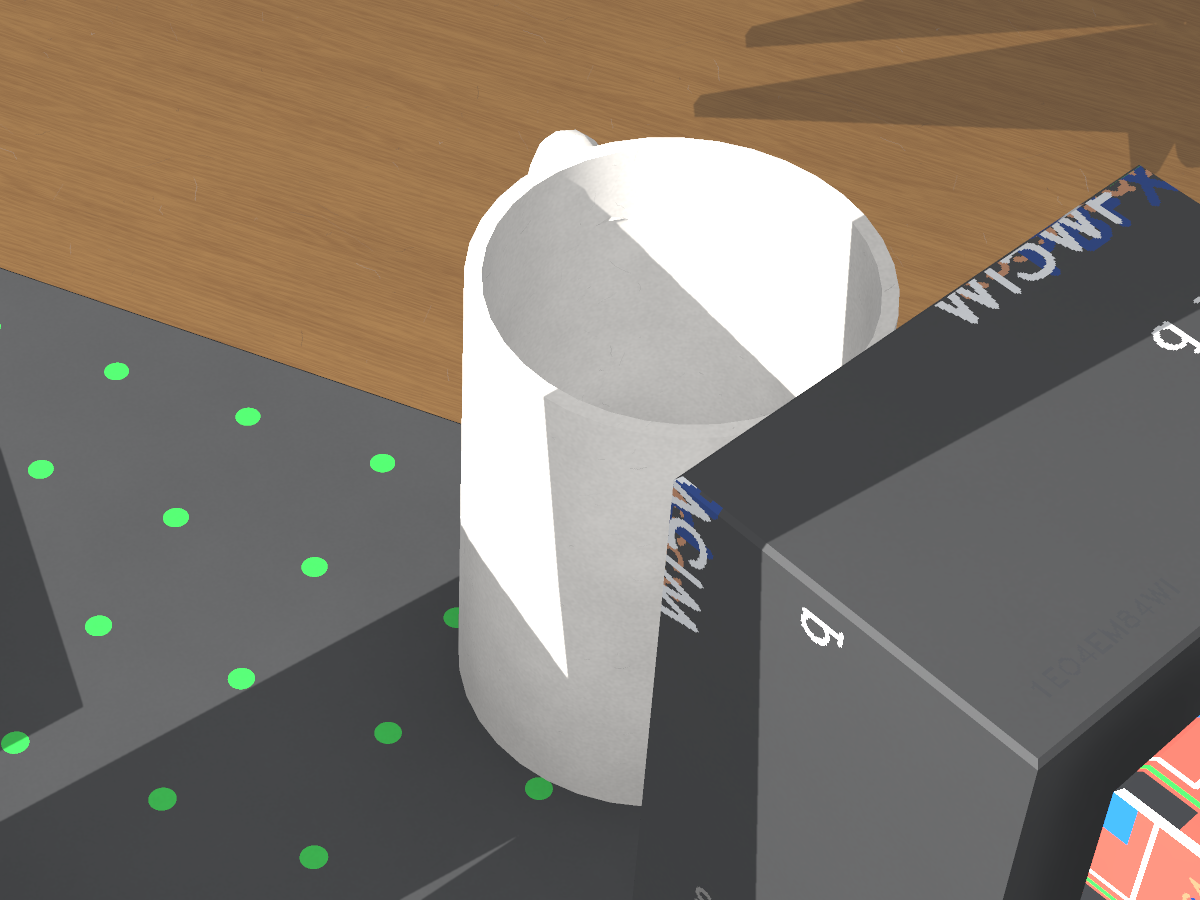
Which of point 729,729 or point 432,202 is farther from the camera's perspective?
point 432,202

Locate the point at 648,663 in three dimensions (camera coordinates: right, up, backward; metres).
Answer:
(0.009, -0.038, -0.491)

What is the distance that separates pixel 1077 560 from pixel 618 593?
0.14 metres

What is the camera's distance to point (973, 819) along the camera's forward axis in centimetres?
34.6

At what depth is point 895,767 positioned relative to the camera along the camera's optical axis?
13.92 inches

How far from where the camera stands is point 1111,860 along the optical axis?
0.34 m

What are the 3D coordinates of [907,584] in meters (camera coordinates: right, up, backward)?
(0.039, -0.017, -0.348)

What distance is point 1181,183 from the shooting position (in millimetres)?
1752

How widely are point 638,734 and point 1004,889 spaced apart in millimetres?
164

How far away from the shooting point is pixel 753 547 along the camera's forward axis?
0.35m

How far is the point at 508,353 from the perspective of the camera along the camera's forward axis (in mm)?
460

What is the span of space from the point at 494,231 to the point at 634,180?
3.4 cm

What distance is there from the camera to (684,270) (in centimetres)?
51.9

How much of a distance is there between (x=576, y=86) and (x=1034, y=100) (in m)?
0.30

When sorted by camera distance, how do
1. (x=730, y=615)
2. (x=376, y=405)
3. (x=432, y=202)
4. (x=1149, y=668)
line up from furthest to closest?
(x=432, y=202) → (x=376, y=405) → (x=730, y=615) → (x=1149, y=668)

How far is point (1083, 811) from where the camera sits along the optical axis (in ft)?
1.16

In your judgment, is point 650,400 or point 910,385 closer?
point 910,385
